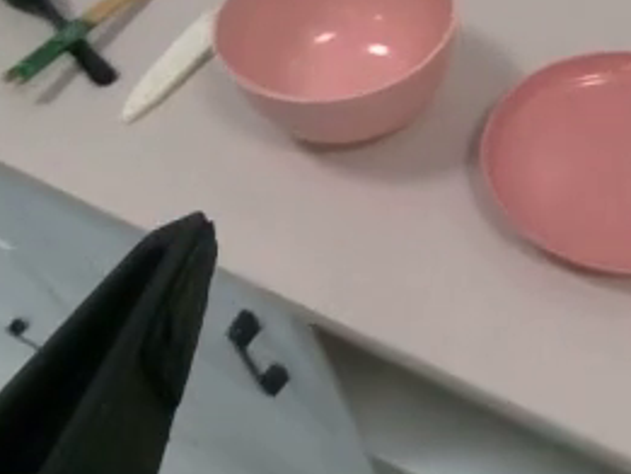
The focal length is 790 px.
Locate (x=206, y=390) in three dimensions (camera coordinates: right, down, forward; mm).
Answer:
(-119, 175, 925)

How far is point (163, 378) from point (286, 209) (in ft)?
1.25

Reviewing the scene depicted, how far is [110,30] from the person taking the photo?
62.6 centimetres

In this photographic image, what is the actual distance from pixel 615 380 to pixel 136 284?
324mm

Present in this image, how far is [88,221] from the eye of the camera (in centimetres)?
55.3

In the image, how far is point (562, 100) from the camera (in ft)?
1.59

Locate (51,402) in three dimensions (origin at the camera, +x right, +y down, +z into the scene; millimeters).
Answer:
(-29, 19, 96)

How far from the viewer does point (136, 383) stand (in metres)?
0.10

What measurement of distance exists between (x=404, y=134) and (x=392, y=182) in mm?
40

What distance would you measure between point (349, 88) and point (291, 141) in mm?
52

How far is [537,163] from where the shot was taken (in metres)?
0.47

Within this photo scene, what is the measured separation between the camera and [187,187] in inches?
20.30

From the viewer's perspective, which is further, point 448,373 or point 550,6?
point 550,6

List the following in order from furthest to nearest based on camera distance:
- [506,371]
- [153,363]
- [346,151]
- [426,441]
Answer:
[426,441]
[346,151]
[506,371]
[153,363]

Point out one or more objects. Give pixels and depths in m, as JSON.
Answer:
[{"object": "plate", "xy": [627, 163], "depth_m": 0.456}]

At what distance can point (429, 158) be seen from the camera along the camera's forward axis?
1.603ft

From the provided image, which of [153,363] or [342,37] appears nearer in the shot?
[153,363]

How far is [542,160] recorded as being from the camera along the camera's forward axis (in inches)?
18.39
